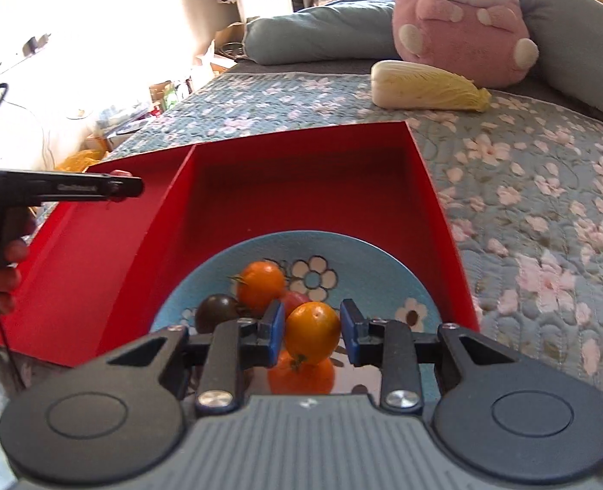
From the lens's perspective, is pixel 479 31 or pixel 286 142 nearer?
pixel 286 142

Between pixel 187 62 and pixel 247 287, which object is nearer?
pixel 247 287

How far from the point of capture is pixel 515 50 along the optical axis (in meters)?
0.415

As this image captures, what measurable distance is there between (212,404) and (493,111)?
1.822 ft

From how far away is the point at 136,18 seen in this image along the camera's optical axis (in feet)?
4.109

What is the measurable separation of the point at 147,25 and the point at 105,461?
2011 millimetres

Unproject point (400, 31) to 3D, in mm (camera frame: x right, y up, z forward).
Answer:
(189, 406, 490)

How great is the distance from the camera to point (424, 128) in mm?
411

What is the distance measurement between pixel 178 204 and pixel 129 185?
72 mm

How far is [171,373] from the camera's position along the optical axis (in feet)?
0.233

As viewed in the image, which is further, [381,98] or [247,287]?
[381,98]

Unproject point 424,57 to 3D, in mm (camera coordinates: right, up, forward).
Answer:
(235, 359, 506)

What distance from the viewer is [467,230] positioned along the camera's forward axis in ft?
0.900

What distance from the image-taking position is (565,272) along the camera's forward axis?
0.701 ft

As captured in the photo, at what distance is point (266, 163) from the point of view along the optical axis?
0.344m

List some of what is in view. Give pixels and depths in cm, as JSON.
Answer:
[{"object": "orange fruit", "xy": [305, 378], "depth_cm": 17.2}]

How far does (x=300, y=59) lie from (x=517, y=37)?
1.755 feet

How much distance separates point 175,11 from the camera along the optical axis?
4.845ft
